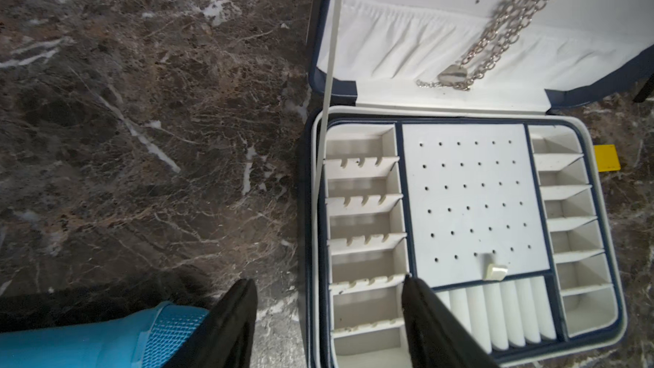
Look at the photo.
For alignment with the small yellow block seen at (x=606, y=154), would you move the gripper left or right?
Right

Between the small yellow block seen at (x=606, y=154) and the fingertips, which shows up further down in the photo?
The fingertips

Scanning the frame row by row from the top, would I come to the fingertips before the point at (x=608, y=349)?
Yes

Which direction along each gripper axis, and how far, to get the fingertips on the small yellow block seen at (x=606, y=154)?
Right 12.7 inches, down 1.7 inches, forward 7.4 inches

